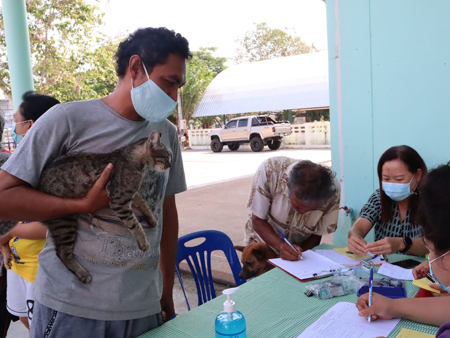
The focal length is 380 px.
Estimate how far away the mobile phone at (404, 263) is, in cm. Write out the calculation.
Edge pixels: (391, 263), (420, 263)
True size parallel to the image plane ~ 18.8 cm
Apparent size = 420 - 391 = 29 px
Distance from the camera = focal length * true size / apparent size = 380 * 18.8 / 29 = 246.3 cm
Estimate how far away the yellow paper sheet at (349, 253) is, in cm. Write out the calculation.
Edge pixels: (333, 249), (370, 256)
True size parallel to the image plane ~ 26.2 cm
Apparent size = sqrt((370 - 333)**2 + (256 - 249)**2) = 38 px
Distance from the camera = focal length * true size / apparent size = 380 * 26.2 / 38 = 262.0 cm
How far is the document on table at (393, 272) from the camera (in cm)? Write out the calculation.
Edge pixels: (378, 268), (414, 278)
True size parallel to the image plane ~ 22.5 cm
Apparent size = sqrt((414 - 378)**2 + (278 - 268)**2) = 37 px
Distance from the camera = focal length * true size / apparent size = 380 * 22.5 / 37 = 231.1 cm
